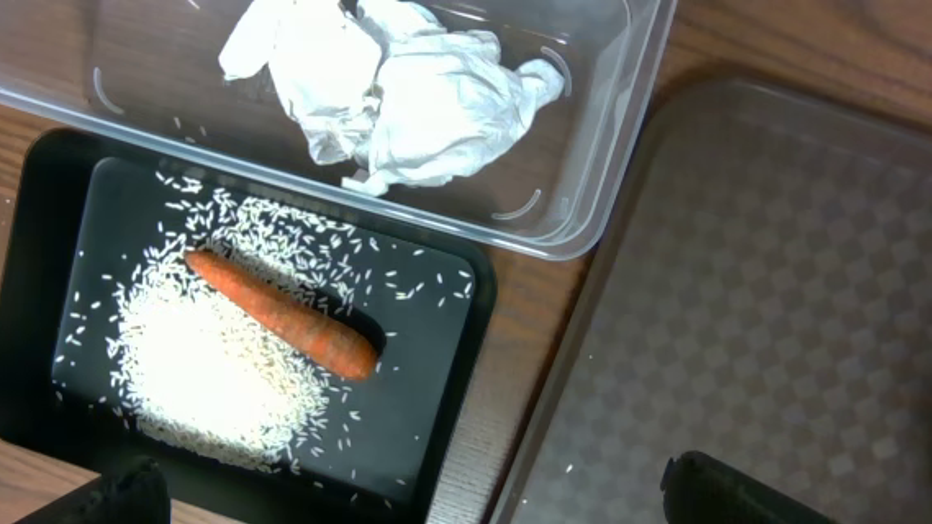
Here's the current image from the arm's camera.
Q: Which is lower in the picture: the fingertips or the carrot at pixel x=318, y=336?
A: The fingertips
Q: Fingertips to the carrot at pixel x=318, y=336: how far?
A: 21.2 cm
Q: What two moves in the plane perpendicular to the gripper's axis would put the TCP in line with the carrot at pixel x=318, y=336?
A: 5.2 cm to the left; 8.1 cm down
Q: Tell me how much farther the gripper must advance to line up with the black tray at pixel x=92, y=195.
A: 25.5 cm
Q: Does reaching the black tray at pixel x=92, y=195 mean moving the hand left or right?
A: Left
